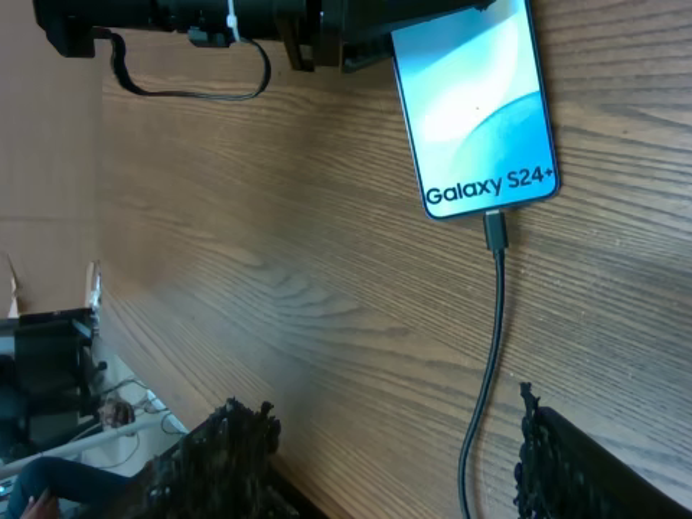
Input: From the tips of the fingers, how far is it to the phone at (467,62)?
Output: The phone is 22.4 cm away.
